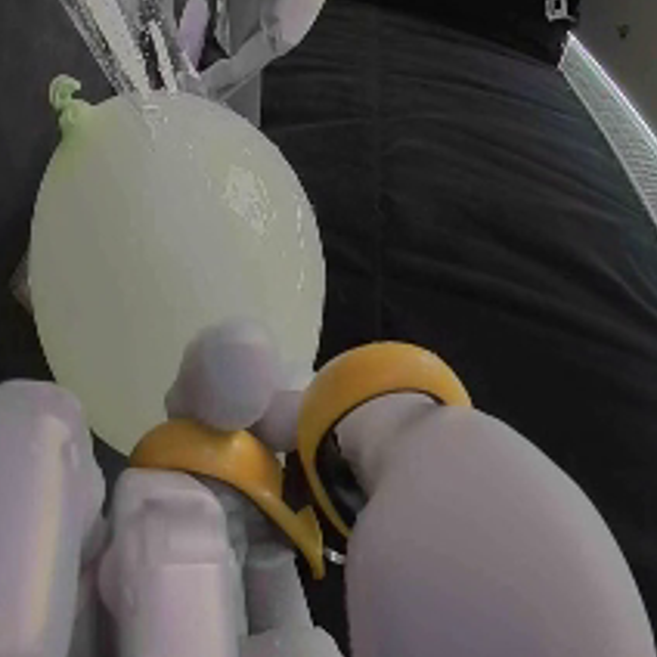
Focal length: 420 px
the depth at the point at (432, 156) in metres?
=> 1.43 meters
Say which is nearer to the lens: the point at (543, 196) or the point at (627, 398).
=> The point at (627, 398)
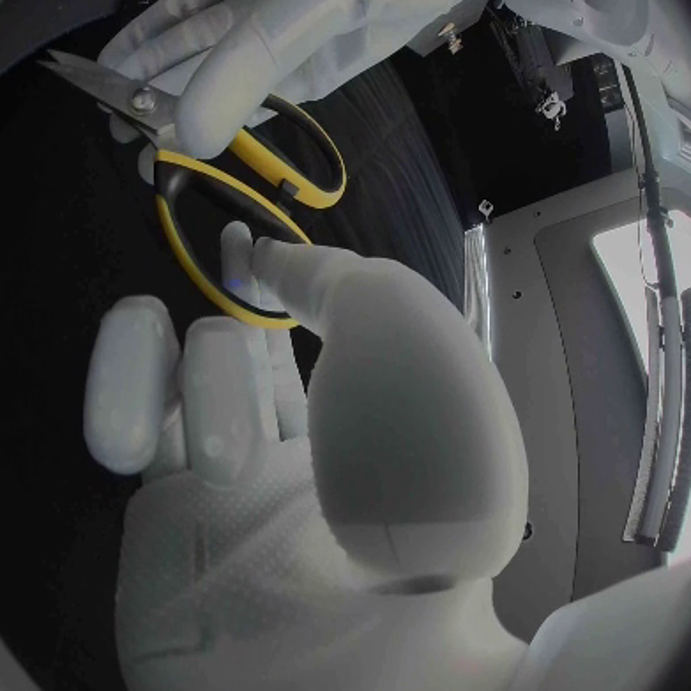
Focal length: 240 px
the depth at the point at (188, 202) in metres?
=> 0.37 meters
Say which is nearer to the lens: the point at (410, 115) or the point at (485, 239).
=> The point at (410, 115)
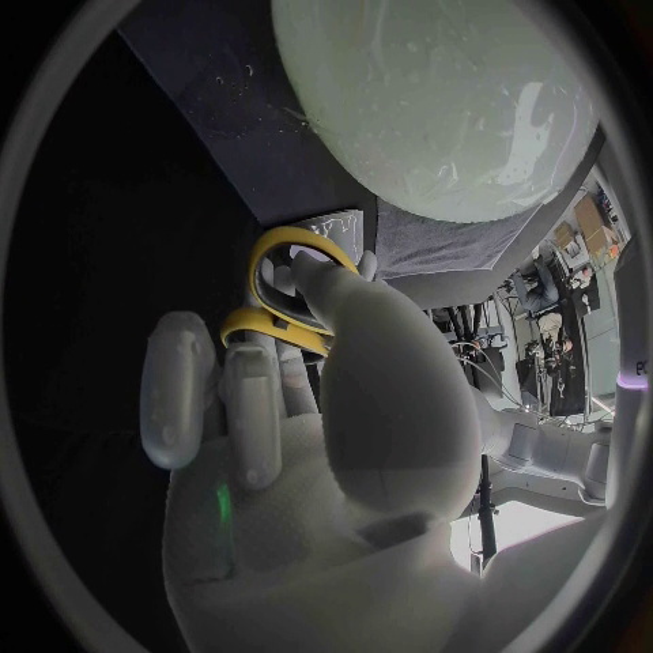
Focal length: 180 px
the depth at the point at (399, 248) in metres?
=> 0.31 meters
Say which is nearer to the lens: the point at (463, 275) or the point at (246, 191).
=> The point at (246, 191)
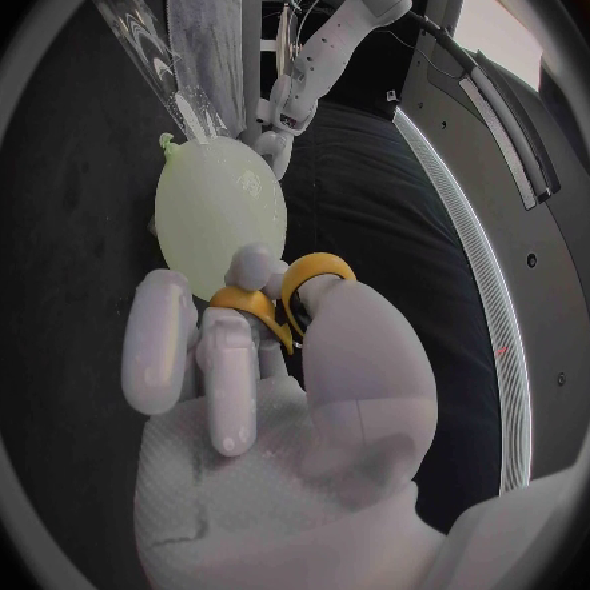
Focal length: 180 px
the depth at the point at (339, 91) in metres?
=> 1.80 meters
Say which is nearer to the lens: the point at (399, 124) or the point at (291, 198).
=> The point at (291, 198)
